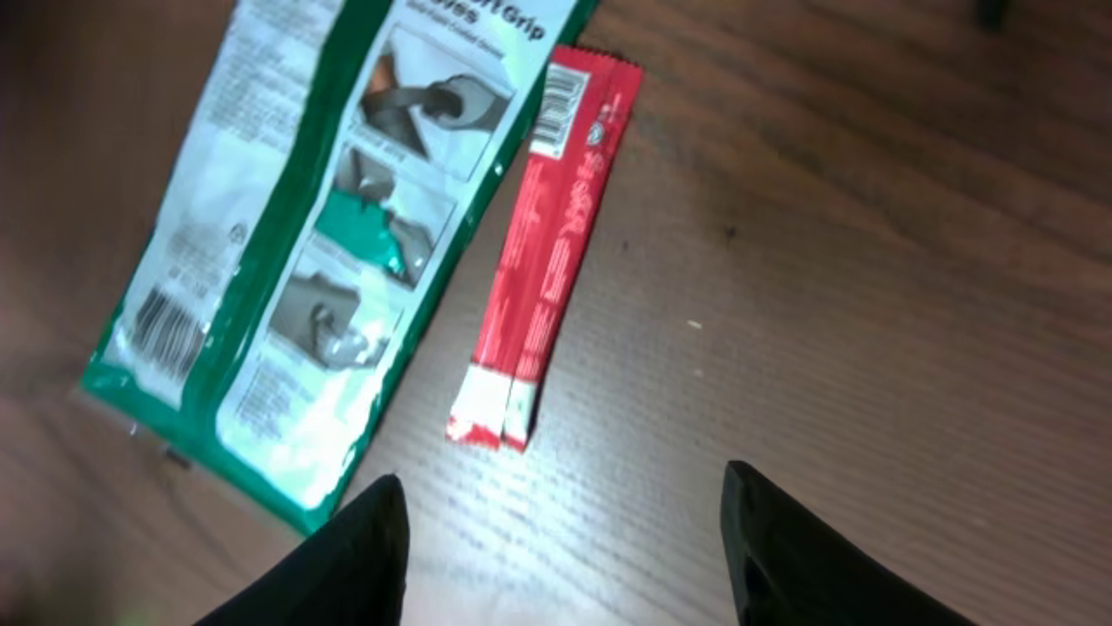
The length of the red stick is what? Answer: 15.4 cm
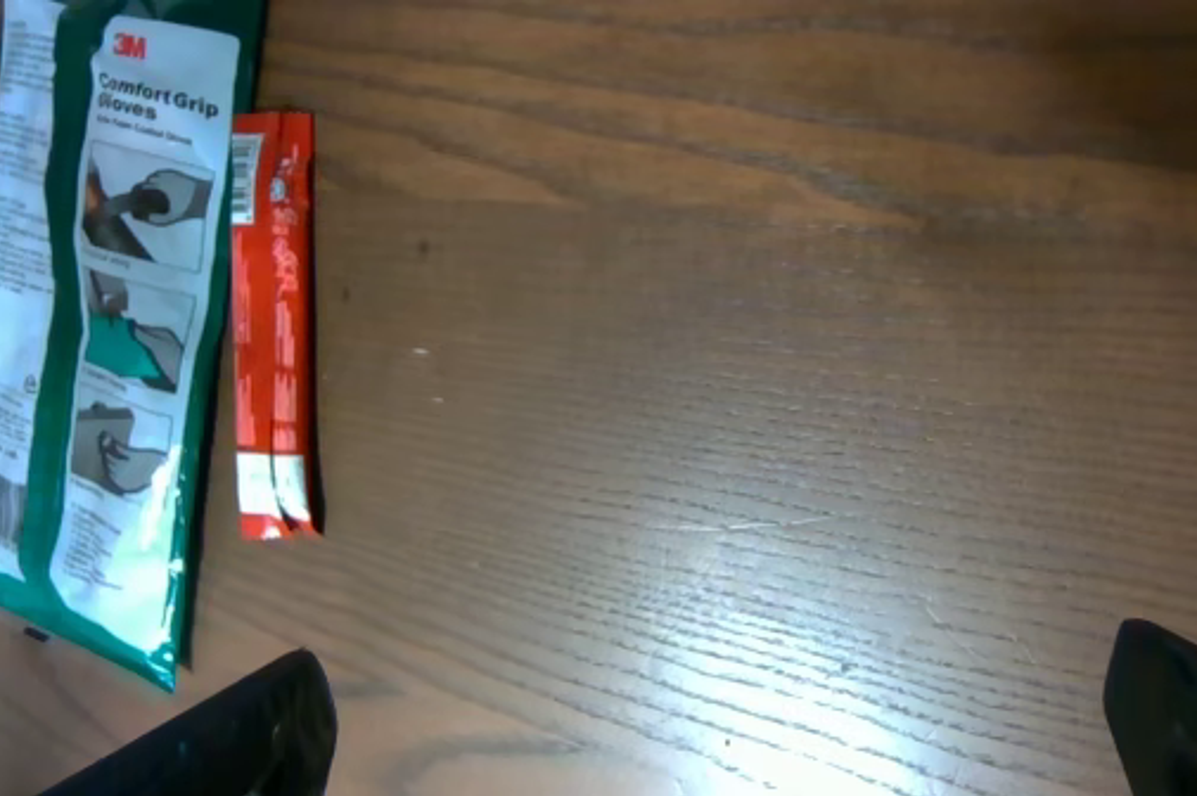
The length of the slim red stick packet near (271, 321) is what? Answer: 15.6 cm
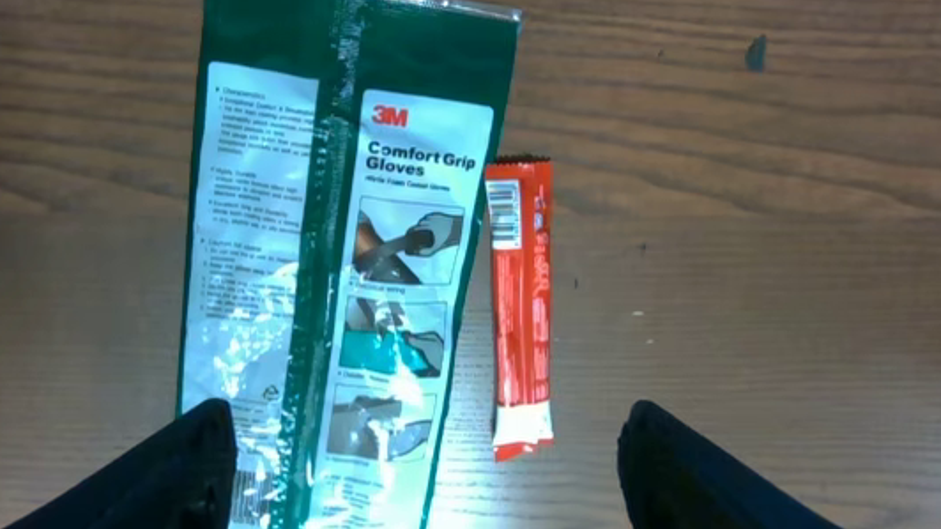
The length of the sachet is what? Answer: 15.8 cm
